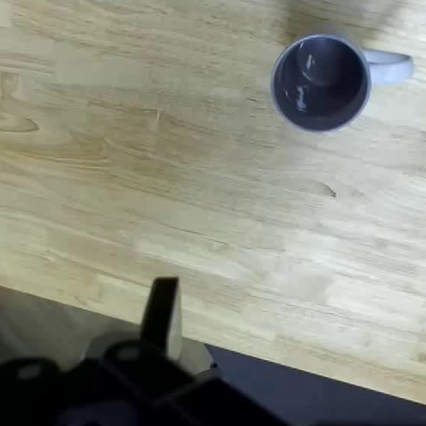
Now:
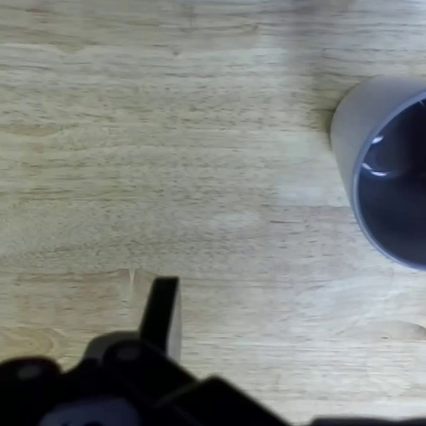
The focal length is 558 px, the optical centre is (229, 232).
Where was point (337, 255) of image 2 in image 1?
[284, 128]
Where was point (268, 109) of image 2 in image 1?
[259, 27]
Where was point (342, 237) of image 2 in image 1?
hidden
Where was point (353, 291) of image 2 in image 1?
[290, 154]
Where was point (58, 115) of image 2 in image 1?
[132, 3]
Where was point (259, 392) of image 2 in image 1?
[222, 208]
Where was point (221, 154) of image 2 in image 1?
[225, 49]
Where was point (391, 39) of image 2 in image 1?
out of view
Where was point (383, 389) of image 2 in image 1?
[298, 223]
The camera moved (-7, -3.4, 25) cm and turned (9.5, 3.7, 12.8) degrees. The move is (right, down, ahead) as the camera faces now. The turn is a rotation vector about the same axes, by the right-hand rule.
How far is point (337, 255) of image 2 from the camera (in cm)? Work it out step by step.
In image 1: (284, 128)
Lens distortion: small
With the camera's turn undone = (284, 128) rotated by (-9.5, -3.7, -12.8) degrees = (234, 216)
Shift in x = 234 - 337 = -103 px
Pixels from centre = 234 - 229 = 5 px
Depth = (focal length * move right - pixels from centre * move ahead) / shift = (558 * (-7) - 5 * 25) / (-103) = (-3906 - 125) / (-103) = -4031 / (-103) = 39.1 cm
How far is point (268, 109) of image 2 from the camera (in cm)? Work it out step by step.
In image 1: (259, 27)
Lens distortion: small
With the camera's turn undone = (259, 27) rotated by (-9.5, -3.7, -12.8) degrees = (189, 128)
Shift in x = 189 - 268 = -79 px
Pixels from centre = 189 - 229 = -40 px
Depth = (focal length * move right - pixels from centre * move ahead) / shift = (558 * (-7) - (-40) * 25) / (-79) = (-3906 - (-1000)) / (-79) = -2906 / (-79) = 36.8 cm
